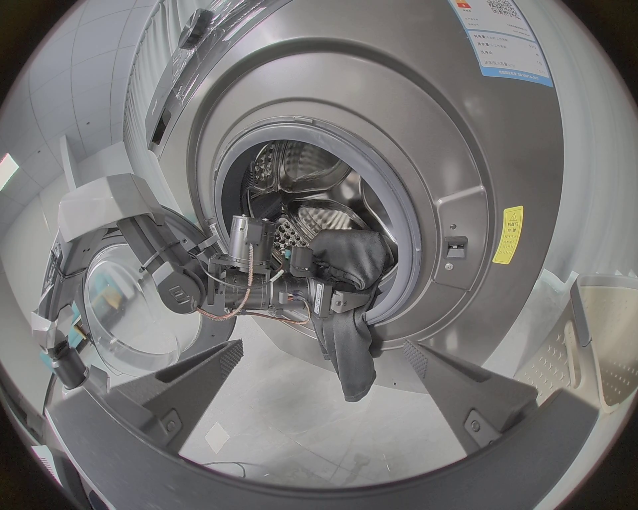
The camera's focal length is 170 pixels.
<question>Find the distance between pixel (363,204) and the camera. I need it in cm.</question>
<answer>Approximately 43.2 cm.</answer>
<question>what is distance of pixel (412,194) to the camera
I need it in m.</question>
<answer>Close to 0.130 m.</answer>
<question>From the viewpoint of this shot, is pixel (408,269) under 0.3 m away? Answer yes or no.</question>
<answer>yes</answer>
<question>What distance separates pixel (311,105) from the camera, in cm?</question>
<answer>The depth is 12.1 cm.</answer>
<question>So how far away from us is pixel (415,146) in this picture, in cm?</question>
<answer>Maybe 10.7 cm.</answer>
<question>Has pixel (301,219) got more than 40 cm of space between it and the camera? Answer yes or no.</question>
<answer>yes</answer>
